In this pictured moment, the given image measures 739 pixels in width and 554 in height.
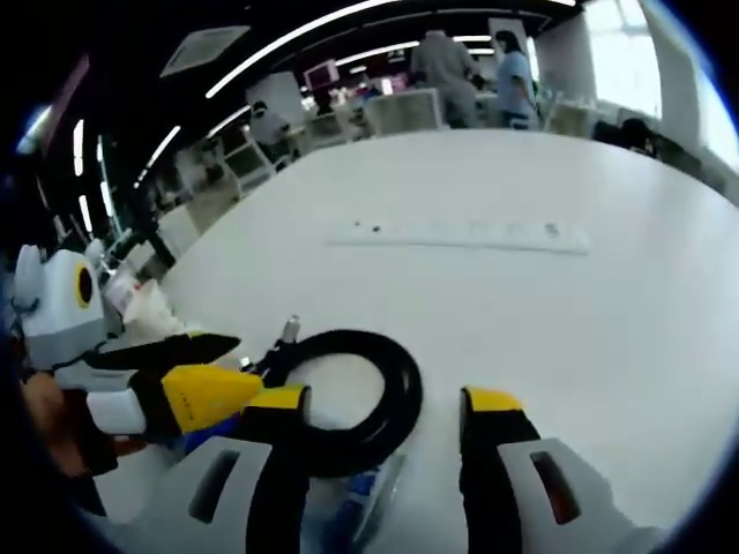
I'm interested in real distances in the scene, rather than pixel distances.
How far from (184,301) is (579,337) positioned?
48.2 cm

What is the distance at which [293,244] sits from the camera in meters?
0.312

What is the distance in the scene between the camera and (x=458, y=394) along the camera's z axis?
132 millimetres

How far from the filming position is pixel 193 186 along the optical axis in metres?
3.836

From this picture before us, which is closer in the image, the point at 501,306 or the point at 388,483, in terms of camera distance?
the point at 388,483

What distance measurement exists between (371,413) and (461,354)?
0.069m

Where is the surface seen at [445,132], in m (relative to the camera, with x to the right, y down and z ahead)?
(0.193, -0.451, 0.618)

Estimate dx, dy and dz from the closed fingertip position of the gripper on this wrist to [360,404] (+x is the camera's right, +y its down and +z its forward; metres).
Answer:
(-0.024, 0.023, 0.014)

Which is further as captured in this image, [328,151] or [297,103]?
[297,103]

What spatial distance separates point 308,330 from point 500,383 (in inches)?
6.00

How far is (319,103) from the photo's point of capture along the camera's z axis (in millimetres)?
1946

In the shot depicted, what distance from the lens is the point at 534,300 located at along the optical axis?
6.40 inches

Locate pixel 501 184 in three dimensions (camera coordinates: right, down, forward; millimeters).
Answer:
(176, -143, 306)

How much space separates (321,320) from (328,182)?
360 mm

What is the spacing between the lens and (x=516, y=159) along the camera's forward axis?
1.208 ft

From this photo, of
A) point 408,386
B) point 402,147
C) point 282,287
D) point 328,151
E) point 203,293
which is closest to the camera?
point 408,386

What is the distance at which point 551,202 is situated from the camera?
0.814 ft

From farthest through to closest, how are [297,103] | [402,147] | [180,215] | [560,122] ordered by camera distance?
1. [297,103]
2. [560,122]
3. [180,215]
4. [402,147]

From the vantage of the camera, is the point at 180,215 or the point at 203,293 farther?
the point at 180,215

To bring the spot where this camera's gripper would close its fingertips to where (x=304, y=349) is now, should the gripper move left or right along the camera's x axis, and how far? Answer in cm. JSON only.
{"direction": "left", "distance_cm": 6.8}

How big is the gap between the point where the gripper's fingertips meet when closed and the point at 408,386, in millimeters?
10

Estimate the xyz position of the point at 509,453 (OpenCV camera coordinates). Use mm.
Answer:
(39, 52, 53)

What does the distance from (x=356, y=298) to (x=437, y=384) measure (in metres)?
0.104

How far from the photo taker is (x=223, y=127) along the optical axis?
3.691m

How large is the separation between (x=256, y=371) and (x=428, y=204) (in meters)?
0.267

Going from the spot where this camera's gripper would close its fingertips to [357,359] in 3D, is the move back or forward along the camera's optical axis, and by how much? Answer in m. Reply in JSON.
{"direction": "forward", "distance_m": 0.039}

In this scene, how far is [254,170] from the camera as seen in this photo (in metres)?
1.874
